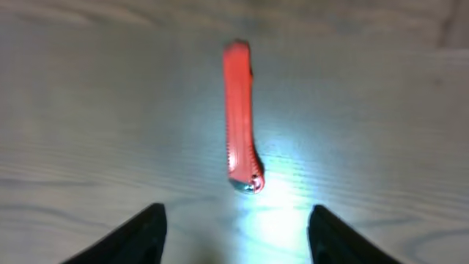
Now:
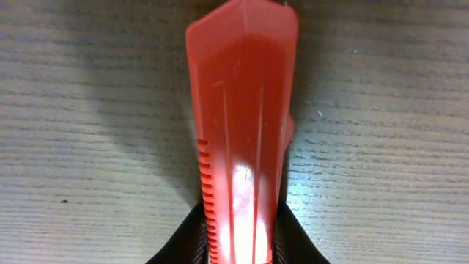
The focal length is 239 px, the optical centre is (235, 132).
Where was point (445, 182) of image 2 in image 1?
[316, 109]
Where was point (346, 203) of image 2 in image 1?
[280, 120]
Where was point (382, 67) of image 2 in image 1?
[276, 62]
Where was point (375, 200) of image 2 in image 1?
[291, 119]
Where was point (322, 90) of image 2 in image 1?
[260, 69]
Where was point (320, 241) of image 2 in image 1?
[274, 147]
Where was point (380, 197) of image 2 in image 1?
[293, 117]
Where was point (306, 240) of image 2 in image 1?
on the gripper
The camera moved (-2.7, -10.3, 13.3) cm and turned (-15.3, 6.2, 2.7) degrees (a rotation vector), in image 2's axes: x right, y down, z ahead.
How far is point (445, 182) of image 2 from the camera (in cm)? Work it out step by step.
Match in image 1: (316, 109)
Lens distortion: small
With the camera's turn undone = (316, 109) rotated by (15.3, -6.2, -2.7) degrees = (289, 40)
Shift in x = 289 - 445 = -156 px
Pixels from centre = 289 - 235 = 54 px
Depth = (focal length · move right - pixels from centre · move ahead) / shift = (239 · (-2.7) - 54 · 13.3) / (-156) = (-645.3 - 718.2) / (-156) = -1363.5 / (-156) = 8.7 cm
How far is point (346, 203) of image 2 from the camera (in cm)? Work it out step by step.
Match in image 1: (280, 120)
Lens distortion: small
With the camera's turn undone = (280, 120) rotated by (15.3, -6.2, -2.7) degrees = (253, 53)
Shift in y = 53 - 203 = -150 px
Pixels from centre = 53 - 132 = -79 px
Depth = (focal length · move down - pixels from centre · move ahead) / shift = (239 · (-10.3) - (-79) · 13.3) / (-150) = (-2461.7 - (-1050.7)) / (-150) = -1411 / (-150) = 9.4 cm
